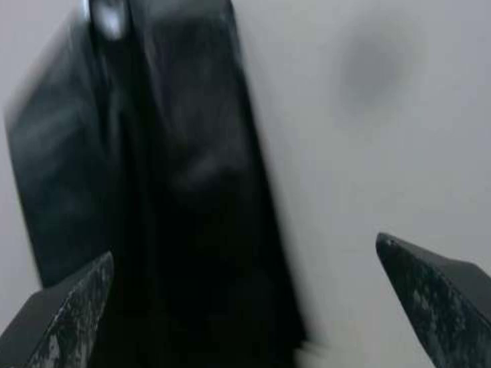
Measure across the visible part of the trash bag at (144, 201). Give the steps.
Real span ≈ 24.9 cm
Endpoints: (27, 228), (265, 174)
Apparent span = √((265 − 27)² + (228 − 174)²) = 244 px
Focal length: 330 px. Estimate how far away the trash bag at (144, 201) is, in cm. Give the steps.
Distance = focal length × real span ÷ apparent span = 330 × 24.9 ÷ 244 = 33.7 cm
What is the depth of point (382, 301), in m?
0.34
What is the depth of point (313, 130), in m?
0.35
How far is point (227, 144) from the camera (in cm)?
30.9
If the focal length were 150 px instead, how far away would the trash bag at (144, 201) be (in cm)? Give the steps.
Distance = focal length × real span ÷ apparent span = 150 × 24.9 ÷ 244 = 15.3 cm
